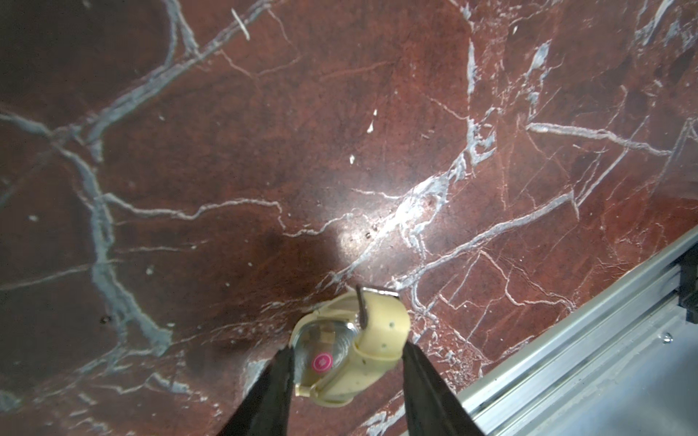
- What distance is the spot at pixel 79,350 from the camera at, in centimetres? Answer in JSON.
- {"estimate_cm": 9.3}
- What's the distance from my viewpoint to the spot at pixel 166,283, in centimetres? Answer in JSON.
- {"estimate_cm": 9.7}
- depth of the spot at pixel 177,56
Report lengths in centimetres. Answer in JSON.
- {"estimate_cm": 8.4}
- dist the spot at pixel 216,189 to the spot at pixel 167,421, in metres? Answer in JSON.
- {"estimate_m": 0.100}
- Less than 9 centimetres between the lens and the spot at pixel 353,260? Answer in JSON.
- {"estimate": false}
